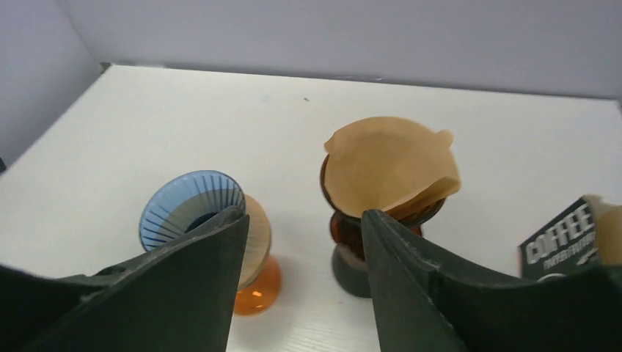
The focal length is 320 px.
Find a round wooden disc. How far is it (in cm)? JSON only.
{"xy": [260, 231], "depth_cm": 31.0}
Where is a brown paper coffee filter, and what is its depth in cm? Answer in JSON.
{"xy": [392, 169], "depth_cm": 25.3}
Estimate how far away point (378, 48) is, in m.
0.612
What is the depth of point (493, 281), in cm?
6.5
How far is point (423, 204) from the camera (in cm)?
23.7
